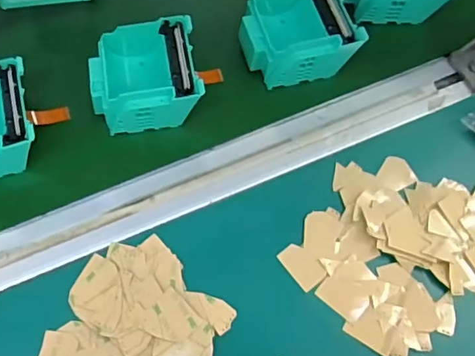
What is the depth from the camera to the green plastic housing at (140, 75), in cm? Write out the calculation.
Opposite edges: (91, 102), (202, 80)
Physical size across the view ≈ 8.5 cm
Size in the image = √((202 − 91)² + (102 − 80)²) = 113 px
Focal length ≈ 500 px
Distance = focal length × physical size ÷ size in the image = 500 × 8.5 ÷ 113 = 37.6 cm
